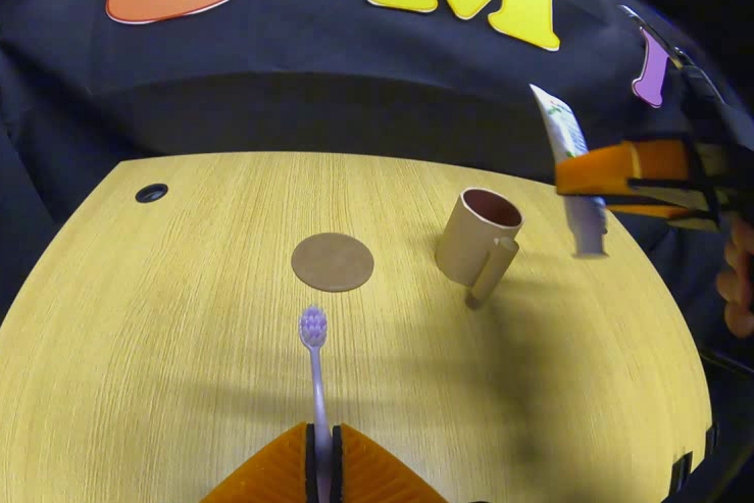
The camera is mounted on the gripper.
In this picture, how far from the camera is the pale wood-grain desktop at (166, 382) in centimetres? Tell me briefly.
The range from the camera to the pale wood-grain desktop at (166, 382) is 25.5 centimetres.
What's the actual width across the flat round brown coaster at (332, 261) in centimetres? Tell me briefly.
The width across the flat round brown coaster at (332, 261) works out to 9.1 centimetres.
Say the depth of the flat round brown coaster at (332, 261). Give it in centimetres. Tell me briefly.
Along the camera's viewing axis, the flat round brown coaster at (332, 261) is 35.4 centimetres out.
